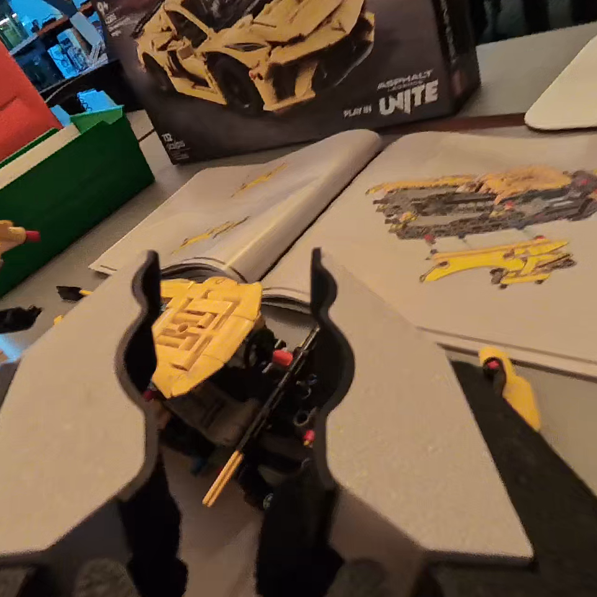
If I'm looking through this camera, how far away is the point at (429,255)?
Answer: 310 mm.
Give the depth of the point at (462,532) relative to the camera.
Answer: 67 mm.
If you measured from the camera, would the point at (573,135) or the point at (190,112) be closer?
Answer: The point at (573,135).
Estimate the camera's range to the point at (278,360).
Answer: 237 mm.
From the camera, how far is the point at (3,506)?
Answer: 63 mm.
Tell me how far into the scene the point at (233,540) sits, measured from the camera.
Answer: 214 mm.
